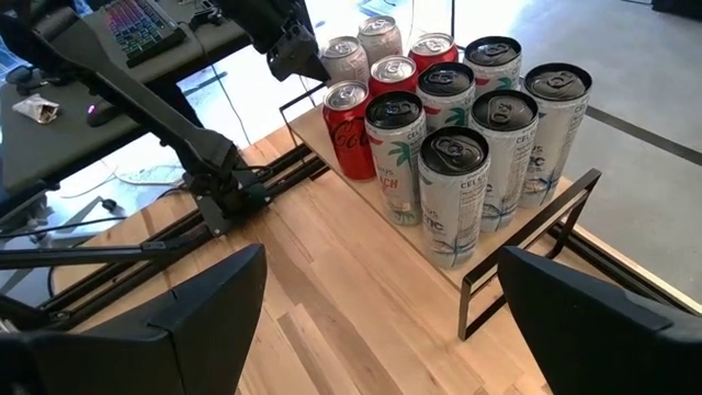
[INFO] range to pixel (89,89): 471 millimetres
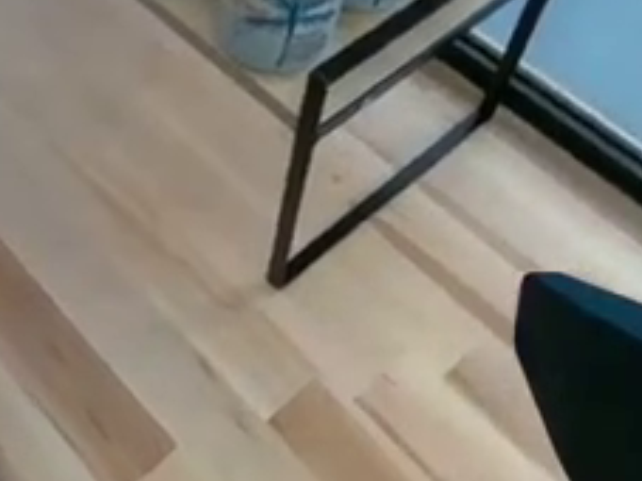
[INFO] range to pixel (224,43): 429 millimetres
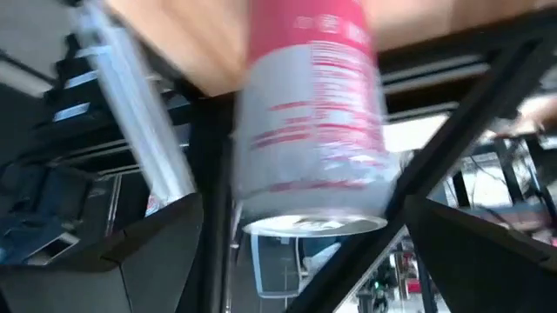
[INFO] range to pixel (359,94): 109 millimetres
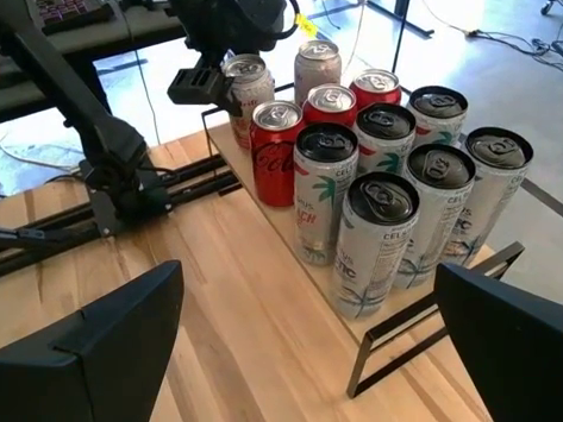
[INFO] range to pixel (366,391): 482 millimetres
